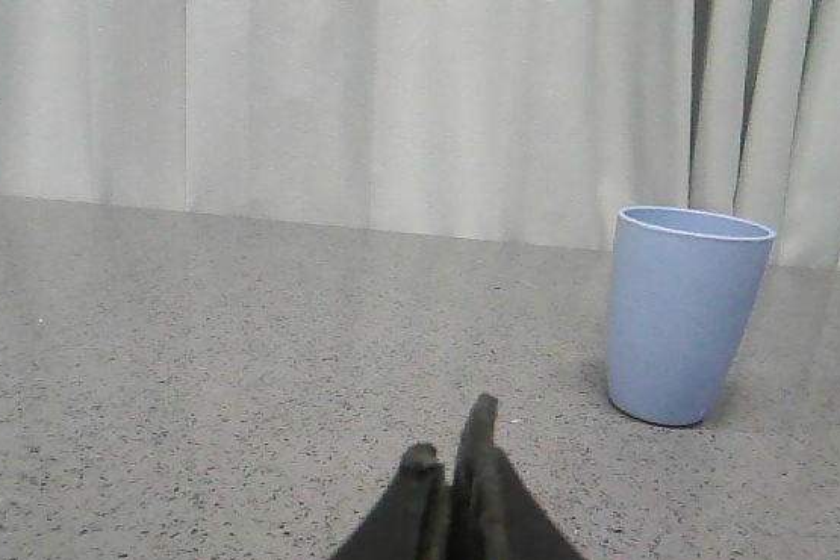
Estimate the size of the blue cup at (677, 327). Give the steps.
Real size ≈ 12.1 cm
Edge pixels: (660, 422), (699, 211)
Size in pixels = √((699 - 660)² + (422 - 211)²) = 215 px
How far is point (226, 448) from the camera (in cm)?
32.8
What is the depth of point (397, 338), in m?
0.484
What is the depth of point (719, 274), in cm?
35.4
